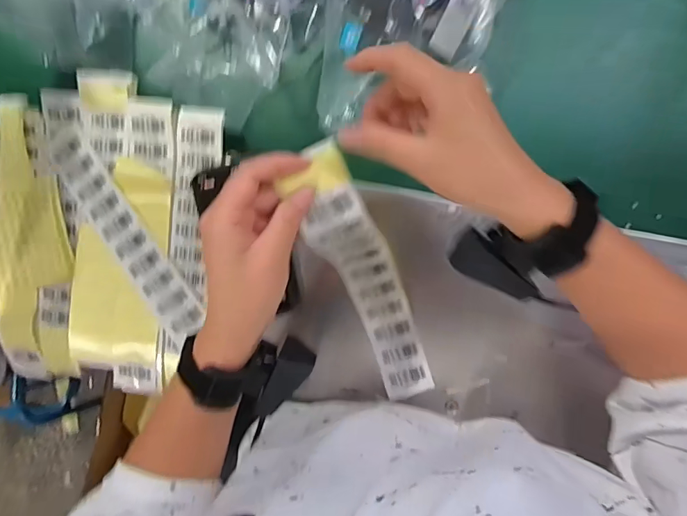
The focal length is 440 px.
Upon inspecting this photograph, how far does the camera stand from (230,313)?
31.3 cm

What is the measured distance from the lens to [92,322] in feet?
1.689

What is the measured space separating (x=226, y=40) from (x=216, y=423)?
385 mm

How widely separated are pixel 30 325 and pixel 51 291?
0.046 m

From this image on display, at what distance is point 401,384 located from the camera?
470 mm

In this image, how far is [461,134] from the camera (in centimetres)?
27.8

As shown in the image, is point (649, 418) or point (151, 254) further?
point (151, 254)

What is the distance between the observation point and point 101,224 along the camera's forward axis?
495 mm

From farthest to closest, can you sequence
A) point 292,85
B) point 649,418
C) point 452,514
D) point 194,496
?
point 292,85 → point 194,496 → point 649,418 → point 452,514

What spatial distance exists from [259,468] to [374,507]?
0.121m

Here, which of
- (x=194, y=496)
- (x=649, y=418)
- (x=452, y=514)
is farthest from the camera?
(x=194, y=496)

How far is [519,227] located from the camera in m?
0.286

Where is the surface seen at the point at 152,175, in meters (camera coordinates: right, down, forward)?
(-0.205, -0.089, 0.484)

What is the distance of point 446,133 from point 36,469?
64.79 inches

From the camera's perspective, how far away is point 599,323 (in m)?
0.328

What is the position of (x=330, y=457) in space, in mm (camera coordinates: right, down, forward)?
(-9, 154, 344)

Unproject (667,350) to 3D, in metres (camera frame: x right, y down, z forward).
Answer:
(0.222, 0.063, 0.298)

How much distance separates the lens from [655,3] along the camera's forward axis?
1.463 ft

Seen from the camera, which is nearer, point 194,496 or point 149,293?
point 194,496

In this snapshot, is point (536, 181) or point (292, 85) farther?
point (292, 85)

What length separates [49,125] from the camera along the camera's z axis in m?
0.503

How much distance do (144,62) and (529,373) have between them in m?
0.576

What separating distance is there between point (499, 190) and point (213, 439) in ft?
0.944
